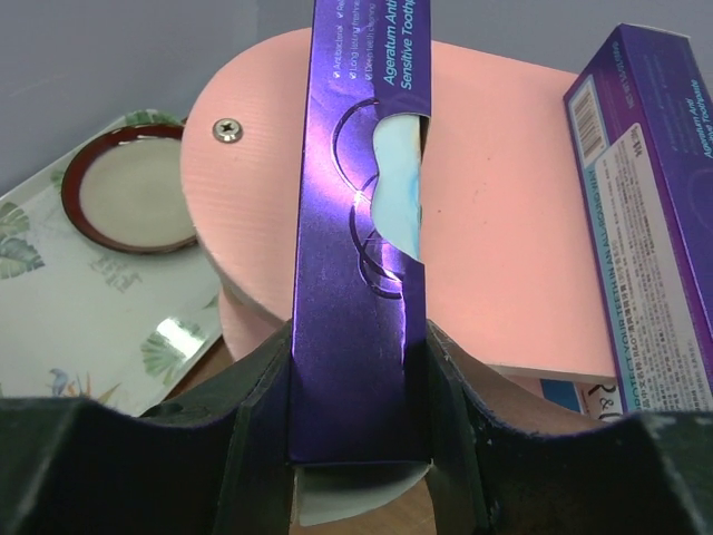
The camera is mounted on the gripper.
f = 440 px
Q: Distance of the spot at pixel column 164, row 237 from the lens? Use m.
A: 0.529
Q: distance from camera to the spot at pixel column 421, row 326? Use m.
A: 0.129
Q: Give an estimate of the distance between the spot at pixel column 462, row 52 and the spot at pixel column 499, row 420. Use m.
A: 0.236
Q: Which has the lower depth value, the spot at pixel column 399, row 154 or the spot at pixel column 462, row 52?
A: spot at pixel column 399, row 154
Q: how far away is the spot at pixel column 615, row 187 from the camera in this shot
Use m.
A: 0.192
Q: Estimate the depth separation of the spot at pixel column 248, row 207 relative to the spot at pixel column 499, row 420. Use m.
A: 0.109
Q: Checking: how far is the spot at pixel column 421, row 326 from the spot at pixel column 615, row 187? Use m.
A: 0.126
